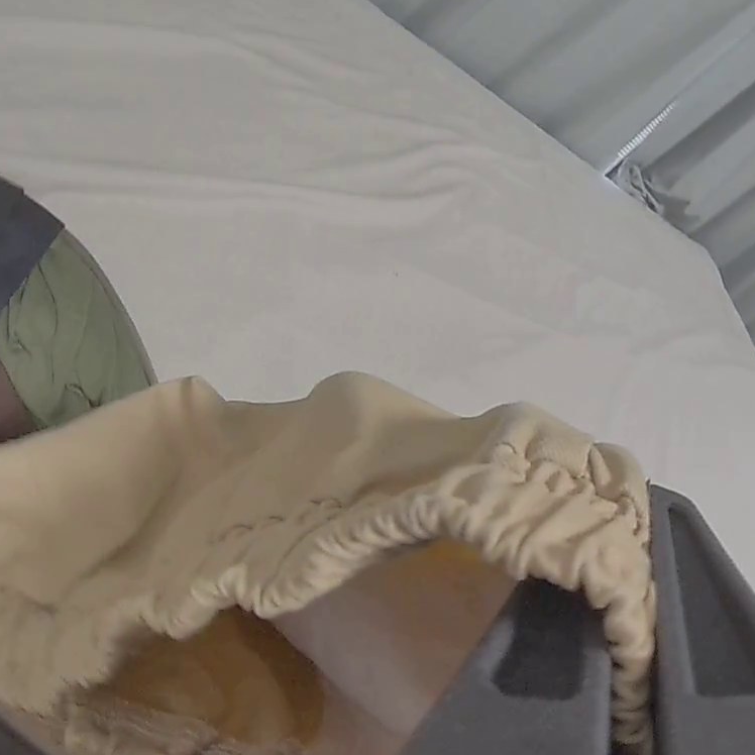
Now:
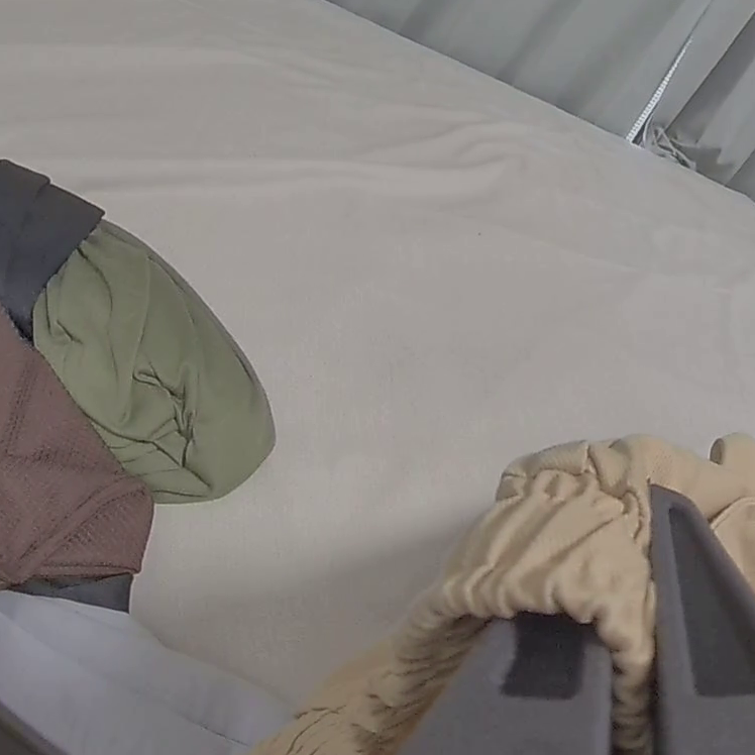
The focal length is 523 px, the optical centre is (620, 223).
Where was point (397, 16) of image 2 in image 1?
[405, 7]
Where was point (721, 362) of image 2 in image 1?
[589, 435]
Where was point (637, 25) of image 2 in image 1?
[636, 68]
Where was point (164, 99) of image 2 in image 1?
[142, 91]
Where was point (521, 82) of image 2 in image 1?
[511, 94]
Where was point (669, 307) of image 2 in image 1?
[561, 370]
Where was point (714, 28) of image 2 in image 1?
[711, 88]
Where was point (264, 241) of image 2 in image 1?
[195, 259]
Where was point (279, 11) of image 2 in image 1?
out of view
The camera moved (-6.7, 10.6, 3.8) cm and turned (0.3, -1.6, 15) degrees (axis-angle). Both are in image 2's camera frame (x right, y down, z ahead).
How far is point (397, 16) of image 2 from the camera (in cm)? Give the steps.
Match in image 1: (405, 7)
Lens distortion: too large to triangulate
Depth ≈ 101.4 cm
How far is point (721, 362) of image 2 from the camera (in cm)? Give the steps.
Match in image 1: (589, 435)
Lens distortion: too large to triangulate
Depth ≈ 58.7 cm
